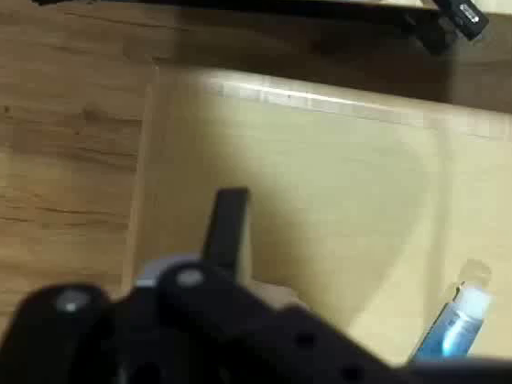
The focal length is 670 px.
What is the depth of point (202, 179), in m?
0.663
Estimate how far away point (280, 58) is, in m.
1.346
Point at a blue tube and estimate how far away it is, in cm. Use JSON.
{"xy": [452, 324], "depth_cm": 66.5}
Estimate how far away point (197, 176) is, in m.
0.662
